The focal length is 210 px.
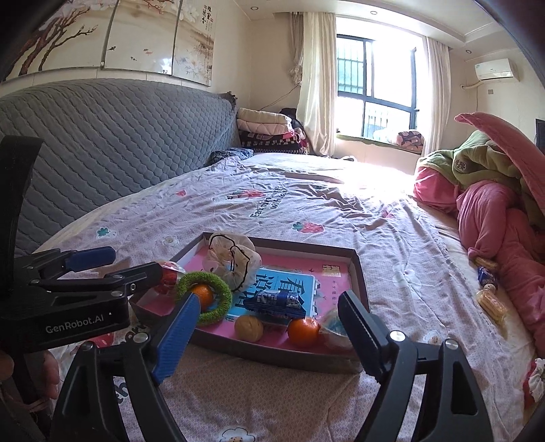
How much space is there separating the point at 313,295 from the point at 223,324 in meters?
0.135

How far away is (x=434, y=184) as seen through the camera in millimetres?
672

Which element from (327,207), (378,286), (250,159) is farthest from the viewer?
(250,159)

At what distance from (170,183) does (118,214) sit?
0.318 meters

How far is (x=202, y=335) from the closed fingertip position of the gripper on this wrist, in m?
0.121

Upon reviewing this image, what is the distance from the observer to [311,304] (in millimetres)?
279

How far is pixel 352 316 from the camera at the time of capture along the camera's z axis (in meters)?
0.097

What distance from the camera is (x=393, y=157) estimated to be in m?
2.353

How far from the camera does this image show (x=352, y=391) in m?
0.161

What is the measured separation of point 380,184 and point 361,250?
0.649 m

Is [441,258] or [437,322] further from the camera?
[441,258]

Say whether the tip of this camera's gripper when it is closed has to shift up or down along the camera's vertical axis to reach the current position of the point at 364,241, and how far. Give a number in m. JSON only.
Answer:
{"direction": "up", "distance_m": 0.029}

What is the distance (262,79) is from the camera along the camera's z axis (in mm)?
2206

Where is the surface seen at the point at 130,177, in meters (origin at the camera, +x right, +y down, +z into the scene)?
(-0.604, -0.262, 0.734)

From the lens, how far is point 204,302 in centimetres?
25.1

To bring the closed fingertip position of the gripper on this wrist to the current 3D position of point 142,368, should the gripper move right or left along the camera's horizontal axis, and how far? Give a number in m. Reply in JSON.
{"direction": "left", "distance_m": 0.048}

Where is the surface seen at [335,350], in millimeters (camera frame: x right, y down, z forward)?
(64, 109, 176)

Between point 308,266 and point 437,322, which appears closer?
point 437,322

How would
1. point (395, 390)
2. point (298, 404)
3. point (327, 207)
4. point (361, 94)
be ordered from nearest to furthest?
point (395, 390)
point (298, 404)
point (327, 207)
point (361, 94)

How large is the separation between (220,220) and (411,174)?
9.621 feet

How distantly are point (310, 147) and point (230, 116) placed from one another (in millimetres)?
1164

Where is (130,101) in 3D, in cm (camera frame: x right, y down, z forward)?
(-63.4, -61.8, 63.4)

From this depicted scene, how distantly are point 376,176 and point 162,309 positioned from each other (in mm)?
1153

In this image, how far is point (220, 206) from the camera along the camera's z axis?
23.09 inches

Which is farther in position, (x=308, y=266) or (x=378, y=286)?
(x=308, y=266)

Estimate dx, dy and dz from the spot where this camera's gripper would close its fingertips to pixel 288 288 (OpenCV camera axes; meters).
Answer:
(0.026, 0.040, 0.179)

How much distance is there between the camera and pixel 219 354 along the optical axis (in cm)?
20.6
